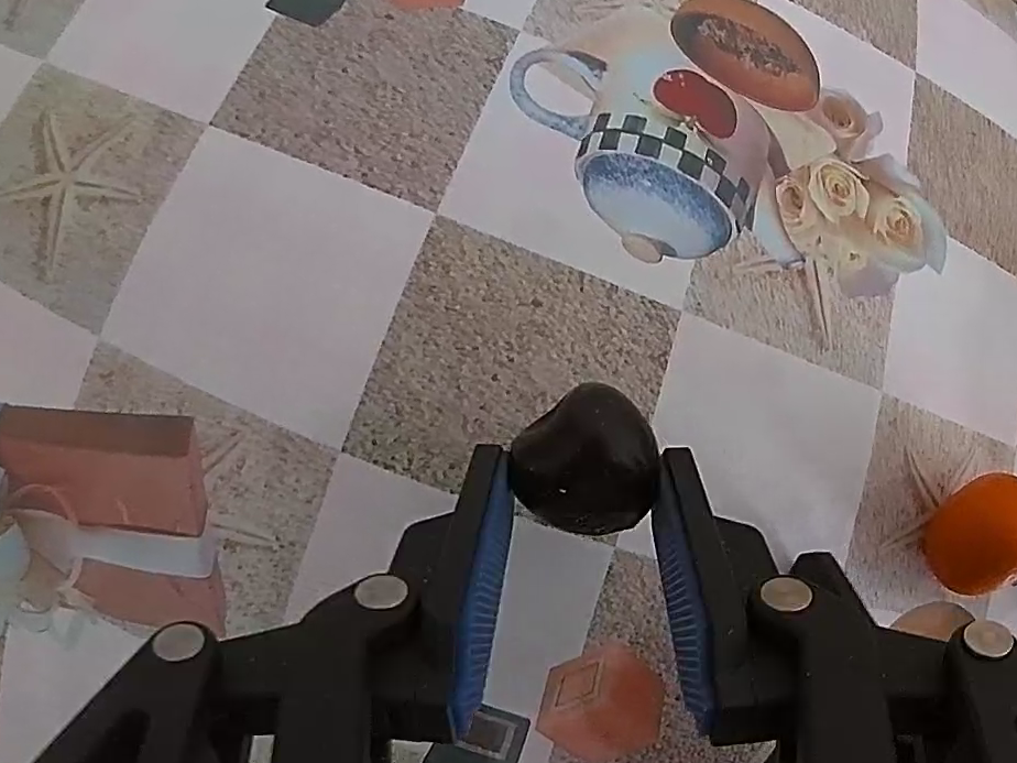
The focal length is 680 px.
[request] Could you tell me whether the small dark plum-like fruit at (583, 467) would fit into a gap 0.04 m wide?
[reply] yes
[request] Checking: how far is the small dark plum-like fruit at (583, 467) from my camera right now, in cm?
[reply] approximately 10.8 cm
